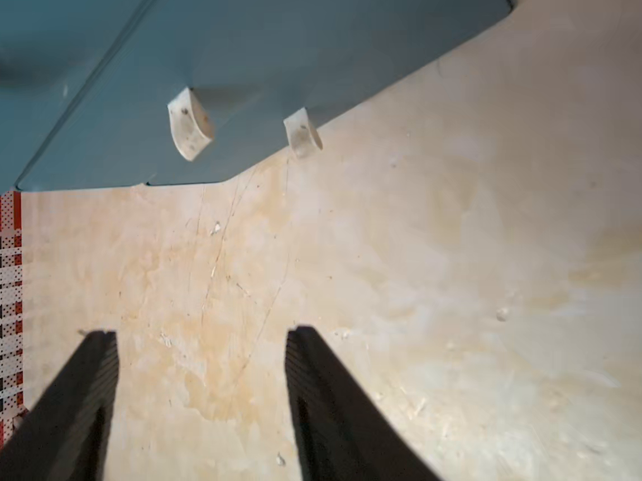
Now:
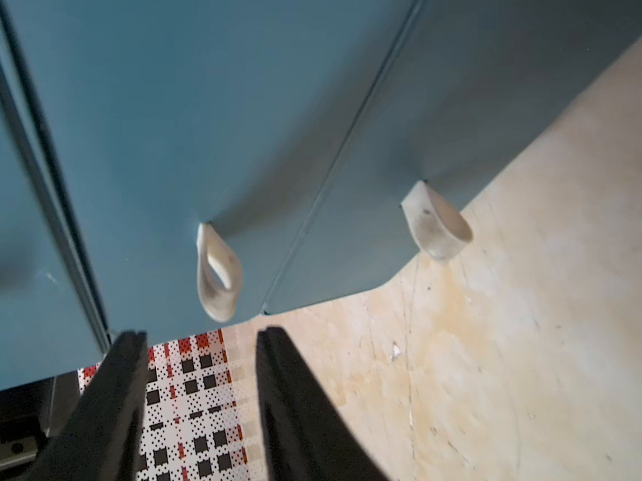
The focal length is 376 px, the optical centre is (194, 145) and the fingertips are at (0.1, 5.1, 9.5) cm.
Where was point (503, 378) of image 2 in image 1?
[288, 241]
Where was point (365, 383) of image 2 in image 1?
[182, 252]
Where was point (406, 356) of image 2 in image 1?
[224, 231]
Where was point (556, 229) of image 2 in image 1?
[350, 157]
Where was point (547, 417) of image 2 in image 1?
[306, 260]
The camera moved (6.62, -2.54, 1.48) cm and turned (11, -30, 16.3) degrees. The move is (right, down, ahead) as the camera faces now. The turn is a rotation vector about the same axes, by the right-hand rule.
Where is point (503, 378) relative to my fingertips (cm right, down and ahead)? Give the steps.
Match in image 1: (288, 241)
Lens distortion: small
With the camera's turn undone = (288, 241) rotated by (-11, 30, -16.3) degrees = (632, 296)
Disparity in x = 632 - 503 = 129 px
Pixels from centre = 632 - 194 = 438 px
Depth = (focal length * move right - pixels from centre * move ahead) / disparity = (376 * 6.62 - 438 * 1.48) / 129 = (2489.12 - 648.24) / 129 = 1840.88 / 129 = 14.3 cm
Right of the camera: about 11.8 cm
Down from the camera: about 8.3 cm
Offset = (right, down, depth) - fingertips = (11.8, 8.3, 14.3) - (0.1, 5.1, 9.5) = (11.7, 3.2, 4.8) cm
Would the fingertips close on that exact spot? no
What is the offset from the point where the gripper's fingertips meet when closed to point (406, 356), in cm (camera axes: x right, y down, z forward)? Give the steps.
Match in image 1: (224, 231)
Lens distortion: small
With the camera's turn undone = (224, 231) rotated by (-11, 30, -16.3) degrees = (509, 294)
Disparity in x = 509 - 406 = 103 px
Pixels from centre = 509 - 194 = 315 px
Depth = (focal length * move right - pixels from centre * move ahead) / disparity = (376 * 6.62 - 315 * 1.48) / 103 = (2489.12 - 466.2) / 103 = 2022.92 / 103 = 19.6 cm
Right of the camera: about 11.1 cm
Down from the camera: about 10.3 cm
Offset = (right, down, depth) - fingertips = (11.1, 10.3, 19.6) - (0.1, 5.1, 9.5) = (11.0, 5.2, 10.1) cm
Would the fingertips close on that exact spot? no
